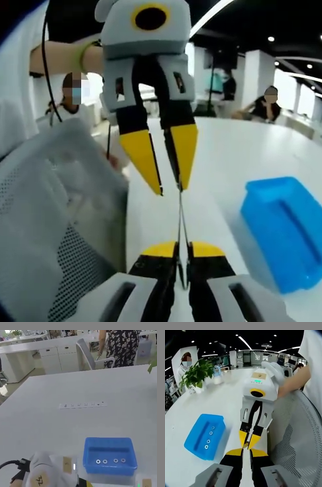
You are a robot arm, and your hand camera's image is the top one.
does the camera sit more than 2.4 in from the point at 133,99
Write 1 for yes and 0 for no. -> 1
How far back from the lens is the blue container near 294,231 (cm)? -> It's about 12.8 cm away.
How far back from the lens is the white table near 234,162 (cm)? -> It's roughly 32.4 cm from the lens.
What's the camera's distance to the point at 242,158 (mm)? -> Estimated at 341 mm.
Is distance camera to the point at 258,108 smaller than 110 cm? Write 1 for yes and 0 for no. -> 0
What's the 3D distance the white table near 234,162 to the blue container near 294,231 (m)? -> Around 0.227 m.
